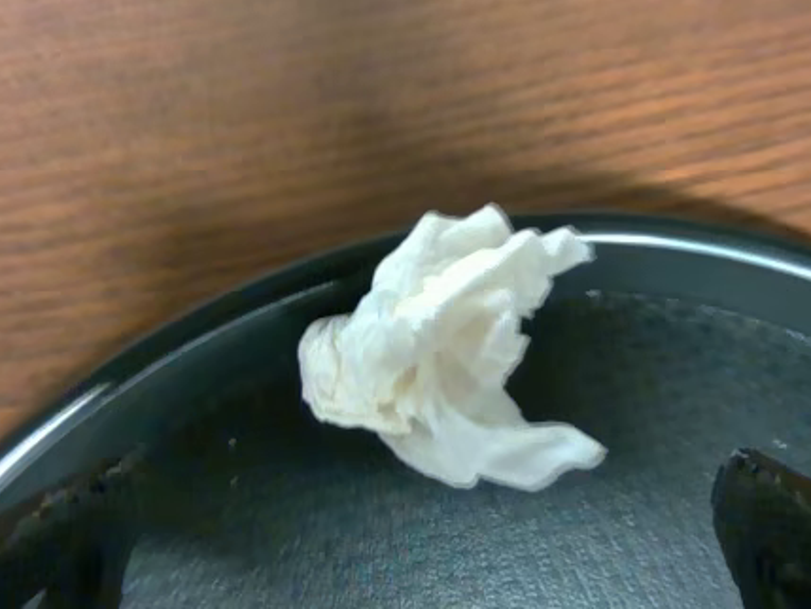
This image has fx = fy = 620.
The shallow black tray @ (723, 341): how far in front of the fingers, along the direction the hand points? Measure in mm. 62mm
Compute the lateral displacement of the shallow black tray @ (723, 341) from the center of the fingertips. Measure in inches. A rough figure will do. right by 3in
